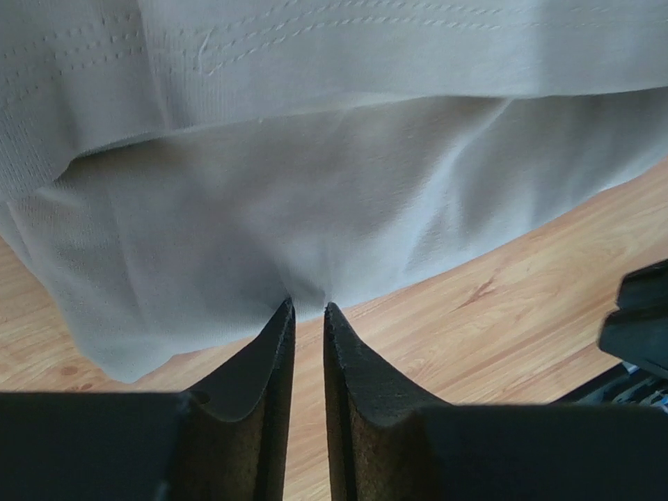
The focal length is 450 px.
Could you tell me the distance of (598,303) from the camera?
1.050 feet

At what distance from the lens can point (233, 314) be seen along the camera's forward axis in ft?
0.439

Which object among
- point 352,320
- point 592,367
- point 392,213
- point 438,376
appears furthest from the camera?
point 592,367

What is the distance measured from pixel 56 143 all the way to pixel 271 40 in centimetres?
4.8

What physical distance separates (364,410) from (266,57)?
0.069 metres

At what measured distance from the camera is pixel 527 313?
0.283m

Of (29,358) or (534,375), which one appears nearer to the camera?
(29,358)

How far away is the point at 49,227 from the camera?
0.104 m

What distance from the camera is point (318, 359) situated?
8.60 inches

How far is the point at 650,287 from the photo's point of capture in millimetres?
139

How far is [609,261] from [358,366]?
0.849 ft

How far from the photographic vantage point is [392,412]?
6.9 centimetres

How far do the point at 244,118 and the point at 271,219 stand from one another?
0.037m

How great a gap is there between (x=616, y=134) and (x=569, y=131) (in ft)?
0.055

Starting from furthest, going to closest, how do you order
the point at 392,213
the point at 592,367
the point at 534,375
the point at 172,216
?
the point at 592,367, the point at 534,375, the point at 392,213, the point at 172,216

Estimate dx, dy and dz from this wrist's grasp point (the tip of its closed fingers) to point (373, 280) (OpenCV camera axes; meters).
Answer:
(0.021, -0.011, 0.001)

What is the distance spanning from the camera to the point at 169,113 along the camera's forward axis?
0.093m

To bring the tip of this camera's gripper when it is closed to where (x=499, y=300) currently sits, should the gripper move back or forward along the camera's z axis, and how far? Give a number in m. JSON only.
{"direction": "forward", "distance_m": 0.111}

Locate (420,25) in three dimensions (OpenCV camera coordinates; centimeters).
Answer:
(1.8, -4.7, 9.5)

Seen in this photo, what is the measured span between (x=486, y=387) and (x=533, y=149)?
0.722ft

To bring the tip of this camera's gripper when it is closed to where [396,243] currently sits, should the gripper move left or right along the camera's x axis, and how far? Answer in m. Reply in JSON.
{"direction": "right", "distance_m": 0.028}

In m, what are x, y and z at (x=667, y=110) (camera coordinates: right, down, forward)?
(0.108, -0.045, 0.151)

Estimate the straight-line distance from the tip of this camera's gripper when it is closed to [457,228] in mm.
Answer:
57

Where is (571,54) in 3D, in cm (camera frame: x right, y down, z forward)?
(5.6, -4.6, 10.9)

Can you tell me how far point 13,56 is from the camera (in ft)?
0.252

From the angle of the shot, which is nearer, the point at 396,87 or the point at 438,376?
the point at 396,87

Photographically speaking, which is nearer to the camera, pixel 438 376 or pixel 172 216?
pixel 172 216
